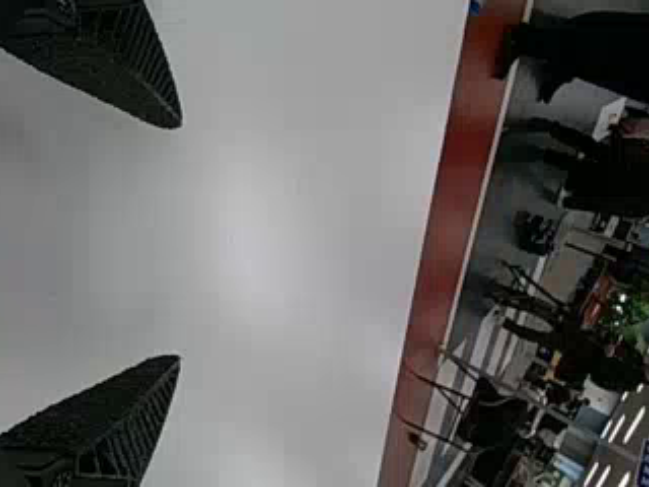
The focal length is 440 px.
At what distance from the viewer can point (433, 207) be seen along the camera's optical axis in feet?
8.000

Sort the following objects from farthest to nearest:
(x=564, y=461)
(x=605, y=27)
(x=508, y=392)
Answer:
(x=564, y=461) → (x=508, y=392) → (x=605, y=27)

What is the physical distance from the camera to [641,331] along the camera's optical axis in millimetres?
7586

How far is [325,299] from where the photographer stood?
40.0 cm

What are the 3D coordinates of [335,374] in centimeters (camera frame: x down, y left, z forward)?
(14.1, -1.3, 47.3)

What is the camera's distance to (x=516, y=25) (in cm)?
240.8

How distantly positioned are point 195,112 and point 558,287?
278.70 inches

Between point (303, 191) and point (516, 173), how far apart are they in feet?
11.087

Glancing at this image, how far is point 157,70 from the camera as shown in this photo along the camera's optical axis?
16.2 cm

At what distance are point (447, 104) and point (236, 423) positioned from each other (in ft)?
1.173

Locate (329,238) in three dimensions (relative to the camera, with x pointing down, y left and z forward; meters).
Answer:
(-0.004, -0.005, 0.370)

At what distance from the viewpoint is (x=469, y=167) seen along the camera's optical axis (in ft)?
8.629

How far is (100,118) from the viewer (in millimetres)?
201

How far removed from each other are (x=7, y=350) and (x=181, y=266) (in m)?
0.089

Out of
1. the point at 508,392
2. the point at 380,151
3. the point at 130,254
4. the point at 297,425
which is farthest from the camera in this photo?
the point at 508,392

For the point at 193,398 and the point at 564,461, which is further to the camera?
the point at 564,461

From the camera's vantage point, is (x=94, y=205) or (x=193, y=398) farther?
(x=193, y=398)

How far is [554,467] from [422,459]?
169.27 inches

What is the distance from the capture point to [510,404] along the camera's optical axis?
3.210 metres

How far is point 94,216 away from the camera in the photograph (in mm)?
216

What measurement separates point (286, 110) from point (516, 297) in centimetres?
438.8

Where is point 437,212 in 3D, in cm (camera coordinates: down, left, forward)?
(-18.2, -65.3, 250.3)

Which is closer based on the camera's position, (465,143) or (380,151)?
(380,151)
